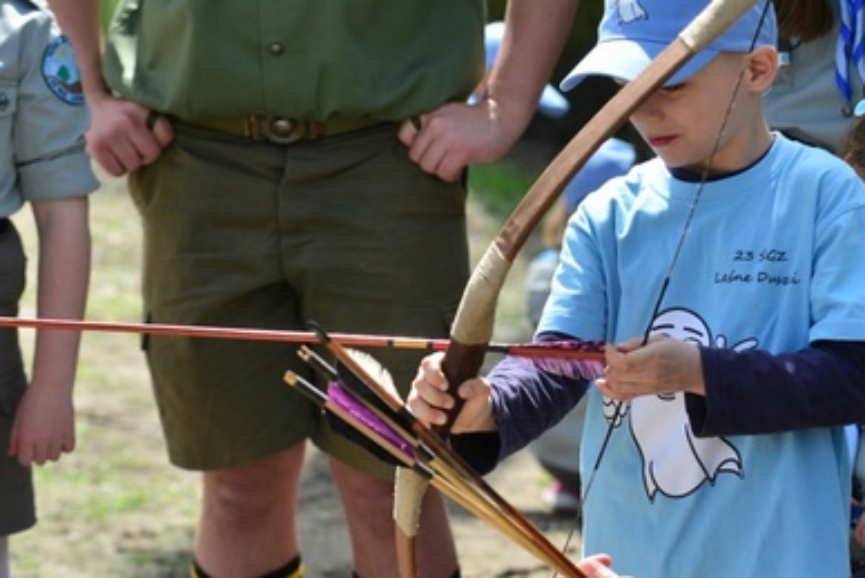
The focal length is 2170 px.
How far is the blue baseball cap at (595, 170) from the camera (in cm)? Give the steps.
Endpoints: (562, 198), (633, 146)
Real span ≈ 22.8 cm
Span in the image = √((633 − 562)² + (198 − 146)²) = 88 px
Distance = focal length × real span ÷ span in the image = 2170 × 22.8 ÷ 88 = 562.2 cm
